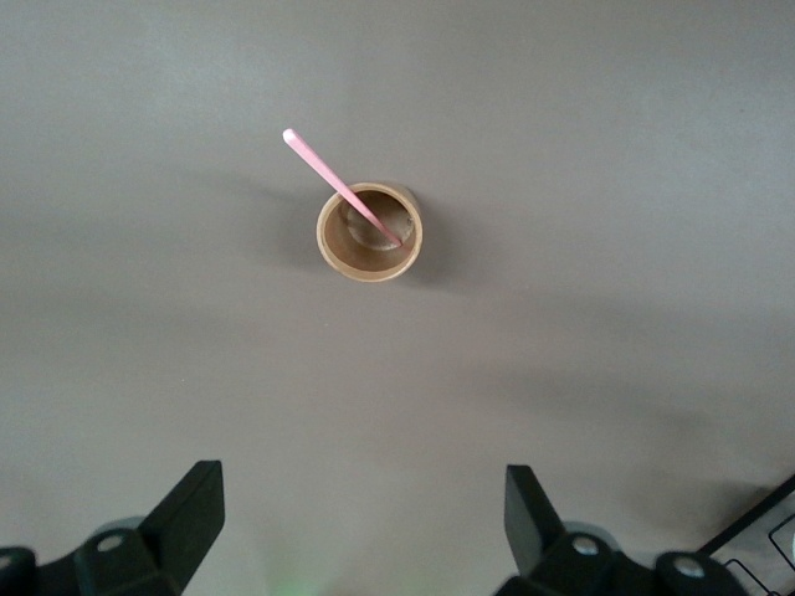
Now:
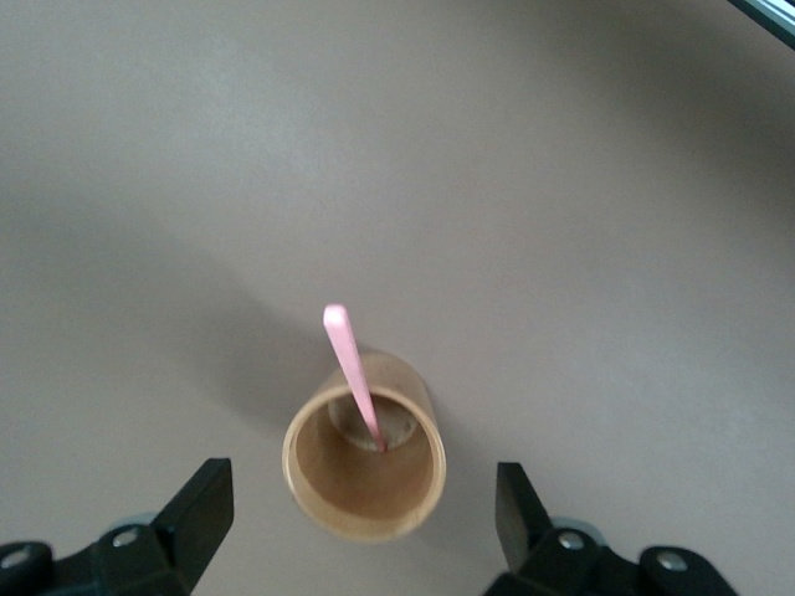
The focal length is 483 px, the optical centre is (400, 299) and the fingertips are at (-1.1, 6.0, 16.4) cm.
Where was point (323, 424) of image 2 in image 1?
[350, 241]
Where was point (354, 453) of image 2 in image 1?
[380, 254]
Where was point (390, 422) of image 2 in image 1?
[396, 224]
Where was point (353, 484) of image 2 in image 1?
[381, 264]
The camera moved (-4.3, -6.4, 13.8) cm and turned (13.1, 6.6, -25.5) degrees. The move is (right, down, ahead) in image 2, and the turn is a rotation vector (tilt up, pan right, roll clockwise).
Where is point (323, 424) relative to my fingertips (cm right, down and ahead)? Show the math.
Same point in image 1: (350, 241)
Lens distortion: small
With the camera's turn undone = (350, 241) rotated by (-13.1, -6.6, 25.5) degrees = (301, 320)
Shift in y = 320 - 424 = -104 px
Pixels from centre = 320 - 299 = 21 px
Depth = (focal length * move down - pixels from centre * move ahead) / shift = (483 * (-6.4) - 21 * 13.8) / (-104) = (-3091.2 - 289.8) / (-104) = -3381 / (-104) = 32.5 cm
Right of the camera = (x - centre x) * depth / focal length = (323 - 400) * 32.5 / 483 = -5.2 cm
Down from the camera = (y - centre y) * depth / focal length = (424 - 299) * 32.5 / 483 = 8.4 cm
Offset = (right, down, depth) - fingertips = (-5.2, 8.4, 32.5) - (-1.1, 6.0, 16.4) = (-4.1, 2.4, 16.1) cm
Would closing now pinch that exact spot? no
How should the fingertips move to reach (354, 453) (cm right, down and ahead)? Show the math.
Same point in image 1: (380, 254)
Lens distortion: small
With the camera's turn undone = (380, 254) rotated by (-13.1, -6.6, 25.5) degrees = (322, 345)
Shift in y = 345 - 453 = -108 px
Pixels from centre = 345 - 299 = 46 px
Depth = (focal length * move down - pixels from centre * move ahead) / shift = (483 * (-6.4) - 46 * 13.8) / (-108) = (-3091.2 - 634.8) / (-108) = -3726 / (-108) = 34.5 cm
Right of the camera = (x - centre x) * depth / focal length = (354 - 400) * 34.5 / 483 = -3.3 cm
Down from the camera = (y - centre y) * depth / focal length = (453 - 299) * 34.5 / 483 = 11.0 cm
Offset = (right, down, depth) - fingertips = (-3.3, 11.0, 34.5) - (-1.1, 6.0, 16.4) = (-2.2, 5.0, 18.1) cm
Would closing now pinch that exact spot? no
